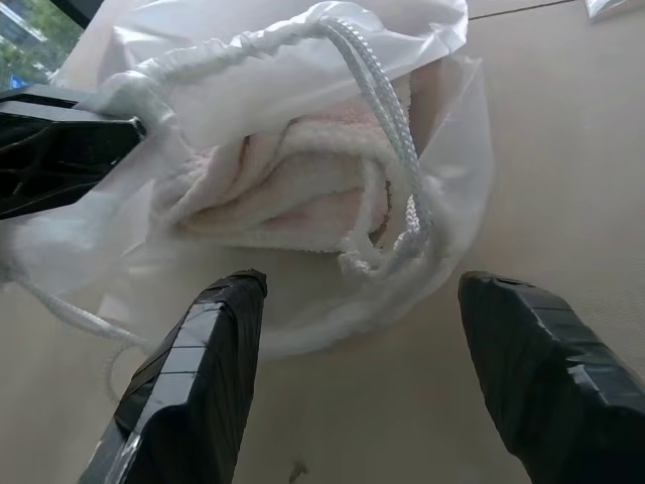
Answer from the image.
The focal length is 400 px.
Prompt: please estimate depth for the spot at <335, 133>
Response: Around 14 centimeters

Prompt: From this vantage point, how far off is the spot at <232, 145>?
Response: Around 15 centimeters

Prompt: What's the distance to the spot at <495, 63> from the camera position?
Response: Around 16 centimeters

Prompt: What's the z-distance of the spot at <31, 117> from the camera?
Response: Around 10 centimeters

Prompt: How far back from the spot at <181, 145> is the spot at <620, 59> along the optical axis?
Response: Around 2 centimeters

